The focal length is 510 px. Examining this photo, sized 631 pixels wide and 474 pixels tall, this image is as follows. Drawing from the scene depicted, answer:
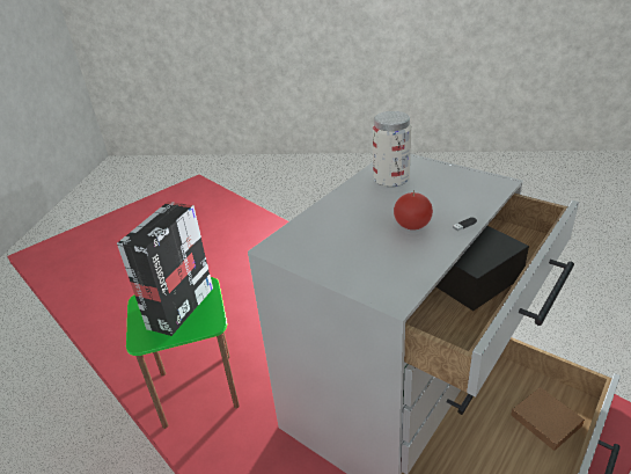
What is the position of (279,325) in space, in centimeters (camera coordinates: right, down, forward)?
(-6.1, 15.0, 86.9)

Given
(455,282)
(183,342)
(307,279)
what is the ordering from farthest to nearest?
1. (183,342)
2. (455,282)
3. (307,279)

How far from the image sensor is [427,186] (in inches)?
37.82

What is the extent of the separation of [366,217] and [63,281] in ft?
3.624

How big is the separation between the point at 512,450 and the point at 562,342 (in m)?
1.618

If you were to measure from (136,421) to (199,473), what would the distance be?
0.214 m

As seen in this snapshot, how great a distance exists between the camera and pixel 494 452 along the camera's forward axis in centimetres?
98.4

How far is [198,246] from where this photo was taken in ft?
3.331

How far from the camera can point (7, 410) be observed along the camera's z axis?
2.306 meters

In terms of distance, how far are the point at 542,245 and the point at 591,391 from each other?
448 mm

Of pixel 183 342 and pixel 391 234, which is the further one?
pixel 183 342

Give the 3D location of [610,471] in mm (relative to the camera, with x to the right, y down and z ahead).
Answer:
(517, 410, 893)

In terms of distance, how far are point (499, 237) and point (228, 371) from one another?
60.1cm

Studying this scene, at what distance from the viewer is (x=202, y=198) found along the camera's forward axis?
1924mm

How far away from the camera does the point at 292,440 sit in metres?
1.048

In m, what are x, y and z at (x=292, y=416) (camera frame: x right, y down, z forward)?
(-0.046, 0.354, 1.010)

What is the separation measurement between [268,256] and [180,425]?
51.9 centimetres

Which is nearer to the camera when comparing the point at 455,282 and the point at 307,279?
the point at 307,279

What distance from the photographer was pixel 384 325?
69.3cm

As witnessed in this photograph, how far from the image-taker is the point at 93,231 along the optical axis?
1785 mm

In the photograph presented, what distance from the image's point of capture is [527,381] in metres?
1.113

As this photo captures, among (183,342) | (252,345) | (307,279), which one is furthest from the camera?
(252,345)
